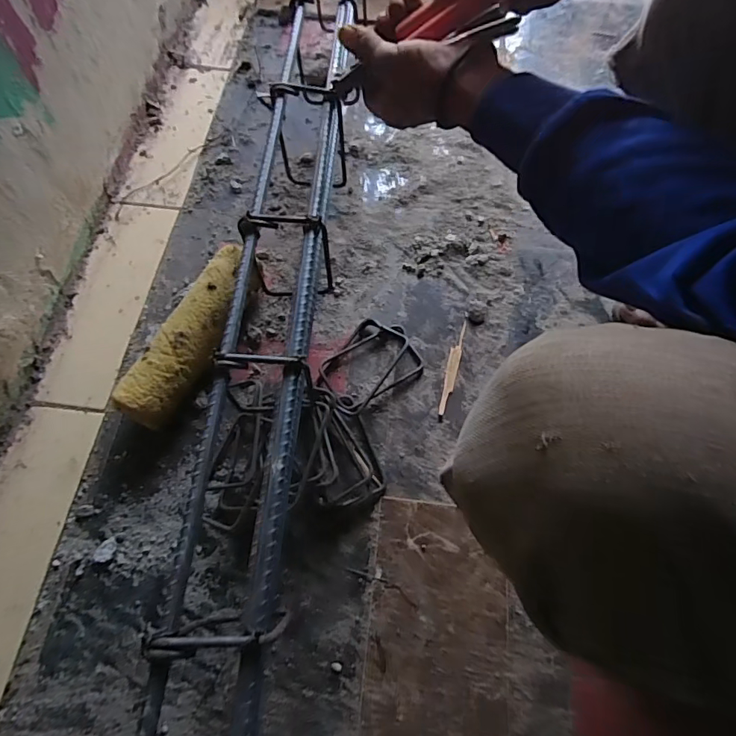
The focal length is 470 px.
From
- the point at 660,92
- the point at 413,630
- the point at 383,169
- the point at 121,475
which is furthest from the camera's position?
the point at 383,169

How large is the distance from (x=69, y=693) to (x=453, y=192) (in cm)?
73.1

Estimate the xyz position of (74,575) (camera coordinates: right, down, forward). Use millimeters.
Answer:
(-296, 209, 476)

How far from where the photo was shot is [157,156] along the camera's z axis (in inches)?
28.16

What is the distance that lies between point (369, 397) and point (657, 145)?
35.9cm

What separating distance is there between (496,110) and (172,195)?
1.670ft

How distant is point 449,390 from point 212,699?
15.39 inches

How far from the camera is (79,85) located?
0.602 metres

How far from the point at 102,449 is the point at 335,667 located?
33.9 cm

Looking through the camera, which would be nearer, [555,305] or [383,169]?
[555,305]

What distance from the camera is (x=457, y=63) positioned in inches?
13.86

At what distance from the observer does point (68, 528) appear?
0.494 m

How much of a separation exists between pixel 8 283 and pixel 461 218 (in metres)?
0.556

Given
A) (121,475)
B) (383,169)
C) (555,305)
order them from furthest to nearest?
1. (383,169)
2. (555,305)
3. (121,475)

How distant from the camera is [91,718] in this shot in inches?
17.00

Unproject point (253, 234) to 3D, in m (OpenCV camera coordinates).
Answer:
(-0.089, -0.104, 0.367)

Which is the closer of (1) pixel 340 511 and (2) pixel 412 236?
(1) pixel 340 511

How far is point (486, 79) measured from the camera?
0.350 m

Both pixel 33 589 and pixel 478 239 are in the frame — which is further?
pixel 478 239

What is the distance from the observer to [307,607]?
465 mm

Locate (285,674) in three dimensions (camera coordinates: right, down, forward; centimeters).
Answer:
(-7.7, 28.7, 44.3)

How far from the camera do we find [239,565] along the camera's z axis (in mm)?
485

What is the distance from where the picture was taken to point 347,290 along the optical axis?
2.008ft
